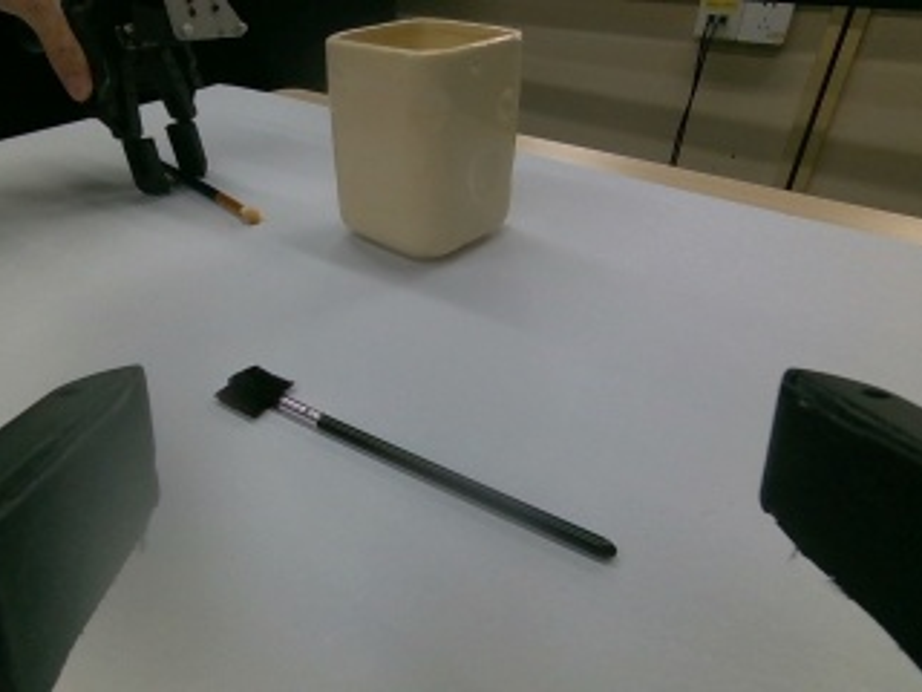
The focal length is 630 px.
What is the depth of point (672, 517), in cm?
20.7
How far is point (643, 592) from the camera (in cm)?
18.4
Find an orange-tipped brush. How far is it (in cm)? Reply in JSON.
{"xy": [223, 200], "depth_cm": 41.7}
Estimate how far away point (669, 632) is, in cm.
17.4
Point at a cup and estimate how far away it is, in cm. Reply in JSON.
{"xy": [424, 131], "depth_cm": 30.3}
